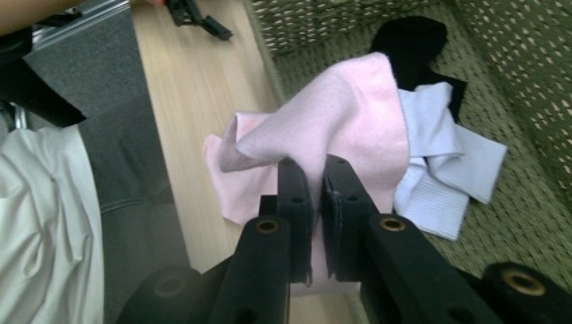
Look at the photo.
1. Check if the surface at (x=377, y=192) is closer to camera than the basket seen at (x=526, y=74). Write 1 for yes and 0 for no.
1
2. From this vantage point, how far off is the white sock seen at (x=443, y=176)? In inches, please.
12in
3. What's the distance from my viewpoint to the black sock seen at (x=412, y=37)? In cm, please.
35cm
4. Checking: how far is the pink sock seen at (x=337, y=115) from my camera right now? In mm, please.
115mm
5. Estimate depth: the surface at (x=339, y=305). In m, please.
0.31m
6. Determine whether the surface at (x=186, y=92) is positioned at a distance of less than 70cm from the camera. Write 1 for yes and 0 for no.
1
